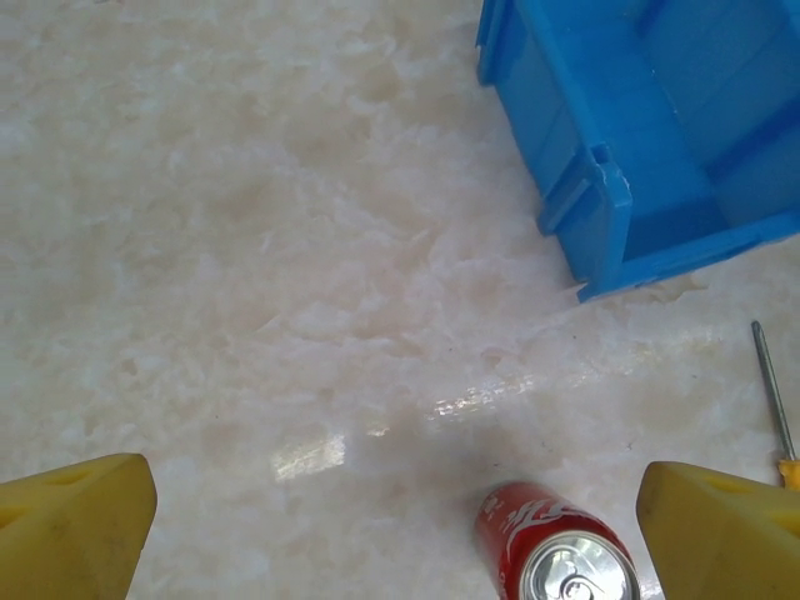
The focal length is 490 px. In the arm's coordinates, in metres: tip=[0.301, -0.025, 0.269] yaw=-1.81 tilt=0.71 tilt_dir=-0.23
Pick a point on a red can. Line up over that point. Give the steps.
Red can: pixel (545, 549)
Spot straight below the gripper: (396, 446)
Error right in the picture ≈ 0.069 m
Error up in the picture ≈ -0.043 m
Picture right, in the arm's axes = (cos(yaw), sin(yaw)) = (cos(-1.81), sin(-1.81)) = (-0.237, -0.972)
Picture up, in the arm's axes = (-sin(yaw), cos(yaw)) = (0.972, -0.237)
Move = error right · picture right + error up · picture up = 0.069 · (-0.237, -0.972) + (-0.043) · (0.972, -0.237) = (-0.058, -0.057) m
New position = tip + move = (0.301, -0.025) + (-0.058, -0.057) = (0.243, -0.082) m
Length of the move = √((-0.058)² + (-0.057)²) = 0.081 m
Lined up before moving (within 0.02 m)? 0.081 ≥ 0.02, so no
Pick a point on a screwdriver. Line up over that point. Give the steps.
Screwdriver: pixel (788, 465)
Spot straight below the gripper: (396, 446)
Error right in the picture ≈ 0.266 m
Error up in the picture ≈ -0.010 m
Picture right, in the arm's axes = (cos(yaw), sin(yaw)) = (cos(-1.81), sin(-1.81)) = (-0.237, -0.972)
Picture up, in the arm's axes = (-sin(yaw), cos(yaw)) = (0.972, -0.237)
Move = error right · picture right + error up · picture up = 0.266 · (-0.237, -0.972) + (-0.010) · (0.972, -0.237) = (-0.073, -0.256) m
New position = tip + move = (0.301, -0.025) + (-0.073, -0.256) = (0.228, -0.281) m
Length of the move = √((-0.073)² + (-0.256)²) = 0.266 m
Lined up before moving (within 0.02 m)? 0.266 ≥ 0.02, so no
